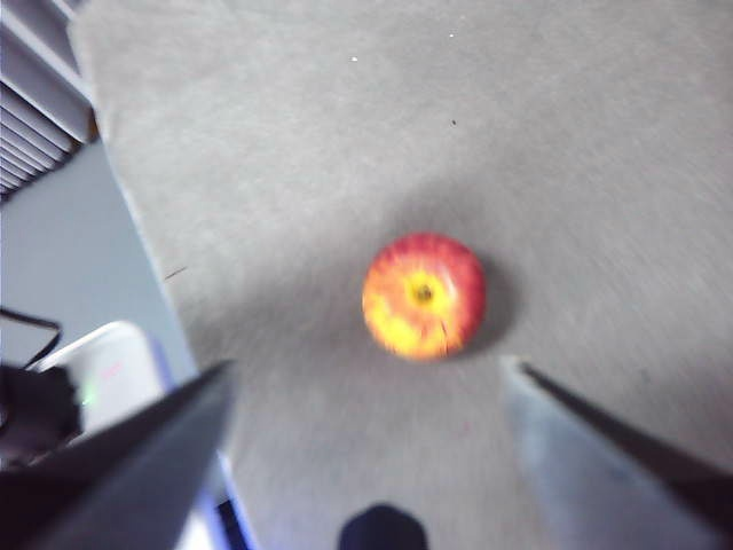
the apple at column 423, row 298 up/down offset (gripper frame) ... Down 2in
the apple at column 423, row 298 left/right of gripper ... Right
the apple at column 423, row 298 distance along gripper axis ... 6in
